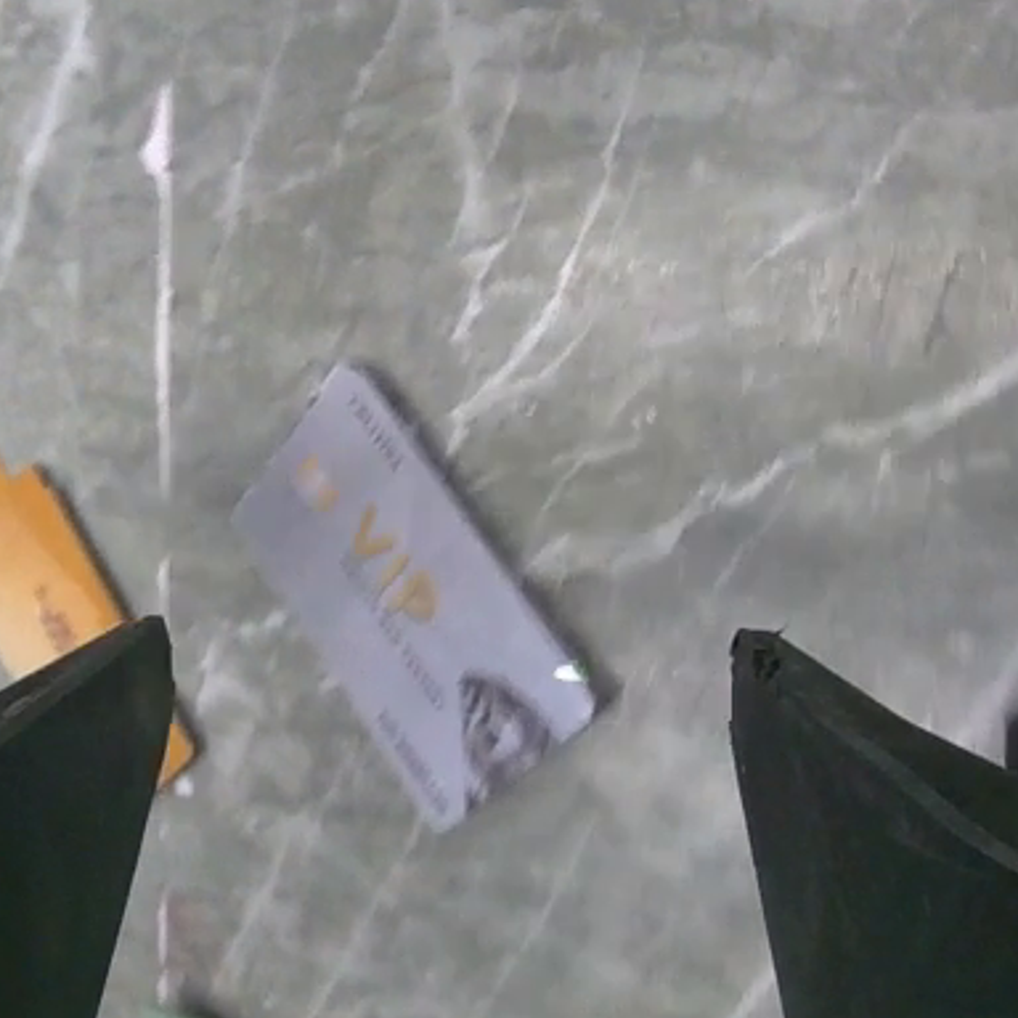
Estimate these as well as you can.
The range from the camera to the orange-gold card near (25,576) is 32.8 centimetres.
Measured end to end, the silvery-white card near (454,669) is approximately 8.7 centimetres.
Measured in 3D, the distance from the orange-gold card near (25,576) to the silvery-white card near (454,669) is 15.8 centimetres.
